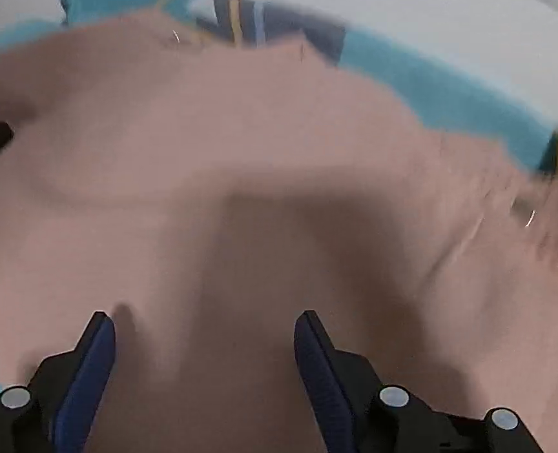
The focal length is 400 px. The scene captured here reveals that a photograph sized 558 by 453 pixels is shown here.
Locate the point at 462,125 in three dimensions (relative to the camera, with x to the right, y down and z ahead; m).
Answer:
(0.165, -0.086, 0.319)

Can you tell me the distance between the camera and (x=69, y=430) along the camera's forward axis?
64mm

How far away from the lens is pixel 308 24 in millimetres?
371

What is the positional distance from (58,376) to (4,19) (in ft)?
3.30

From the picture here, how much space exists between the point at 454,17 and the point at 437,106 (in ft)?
0.28

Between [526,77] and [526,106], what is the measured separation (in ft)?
0.08

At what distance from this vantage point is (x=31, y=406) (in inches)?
2.43

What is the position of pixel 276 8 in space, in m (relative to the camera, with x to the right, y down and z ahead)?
(0.007, -0.231, 0.382)

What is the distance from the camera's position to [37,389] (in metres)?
0.07

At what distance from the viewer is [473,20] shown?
0.29 m

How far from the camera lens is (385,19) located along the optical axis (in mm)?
340

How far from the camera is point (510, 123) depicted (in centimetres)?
30.3

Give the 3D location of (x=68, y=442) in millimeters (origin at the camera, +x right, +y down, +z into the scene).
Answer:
(-39, 44, 63)

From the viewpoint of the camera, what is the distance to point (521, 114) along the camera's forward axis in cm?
29.9

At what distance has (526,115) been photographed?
298 millimetres

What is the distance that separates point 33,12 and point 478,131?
0.83 m
